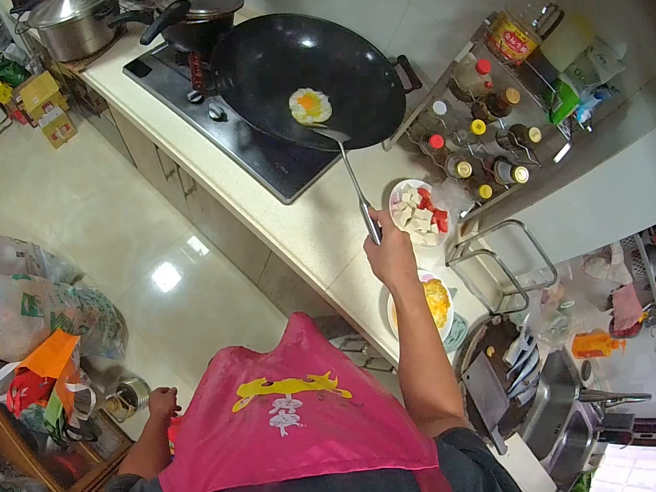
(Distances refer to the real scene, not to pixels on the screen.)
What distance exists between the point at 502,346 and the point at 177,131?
3.496 ft

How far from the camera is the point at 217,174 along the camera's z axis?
2.433 feet

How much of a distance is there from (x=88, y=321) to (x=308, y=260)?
90.4 cm

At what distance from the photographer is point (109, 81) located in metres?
0.74

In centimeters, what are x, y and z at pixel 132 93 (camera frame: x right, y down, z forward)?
(-55.4, -47.2, 75.0)

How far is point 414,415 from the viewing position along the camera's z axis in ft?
1.37

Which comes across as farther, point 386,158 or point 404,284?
point 386,158

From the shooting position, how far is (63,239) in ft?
4.06

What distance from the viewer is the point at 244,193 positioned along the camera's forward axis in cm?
73.7

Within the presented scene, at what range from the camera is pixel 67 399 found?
1.992 feet

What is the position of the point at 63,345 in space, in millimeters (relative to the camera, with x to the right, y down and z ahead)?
(-831, 313, 734)

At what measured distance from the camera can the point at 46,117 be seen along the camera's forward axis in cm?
113.6

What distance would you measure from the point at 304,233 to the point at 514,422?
2.709 ft

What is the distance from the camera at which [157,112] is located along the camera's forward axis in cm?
75.3

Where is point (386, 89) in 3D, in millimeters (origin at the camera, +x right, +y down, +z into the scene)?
(166, -407, 765)

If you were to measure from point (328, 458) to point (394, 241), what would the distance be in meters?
0.34

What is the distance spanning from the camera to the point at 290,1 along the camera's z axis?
852 mm

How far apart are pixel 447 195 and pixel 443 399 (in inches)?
22.31

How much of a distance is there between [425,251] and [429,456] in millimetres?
632
